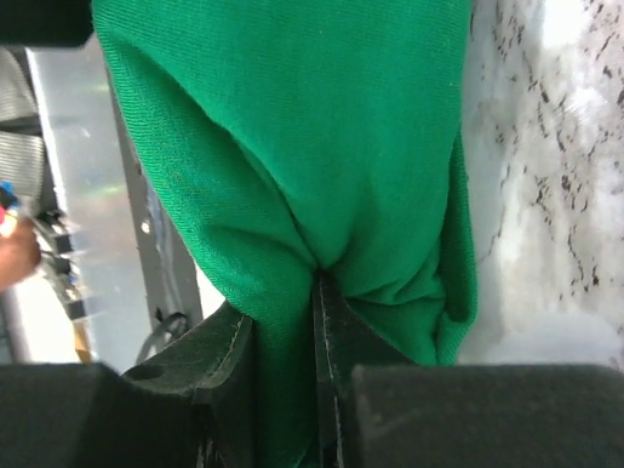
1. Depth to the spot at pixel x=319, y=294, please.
About 0.121 m
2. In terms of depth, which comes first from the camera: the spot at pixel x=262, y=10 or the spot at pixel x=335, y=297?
The spot at pixel x=262, y=10
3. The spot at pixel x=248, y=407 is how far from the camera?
About 0.091 m
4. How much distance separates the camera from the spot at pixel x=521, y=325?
About 0.122 m
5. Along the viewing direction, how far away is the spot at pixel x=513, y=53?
About 0.107 m
